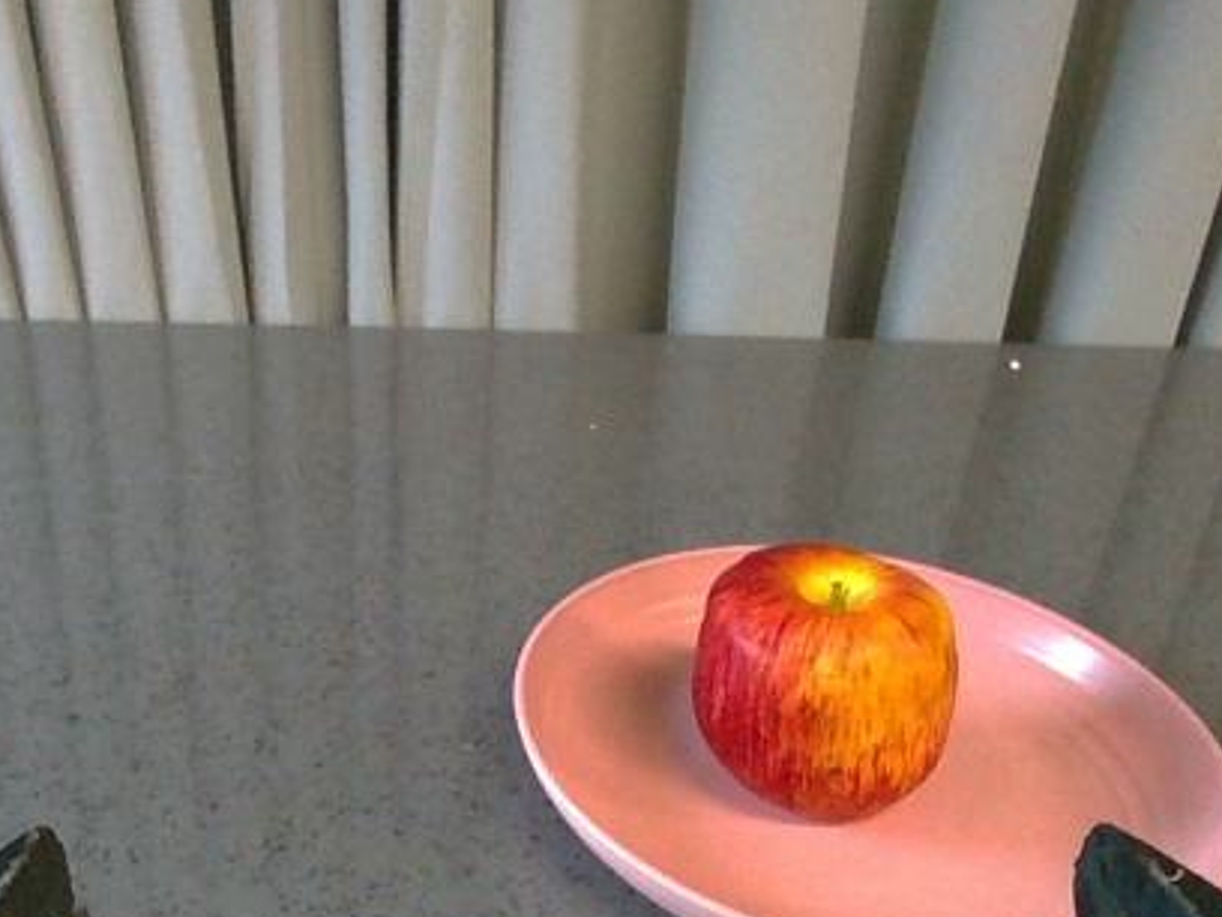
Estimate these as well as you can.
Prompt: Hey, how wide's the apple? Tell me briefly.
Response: Around 6.7 centimeters, I'd say.

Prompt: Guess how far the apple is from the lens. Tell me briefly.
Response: Close to 29.7 centimeters.

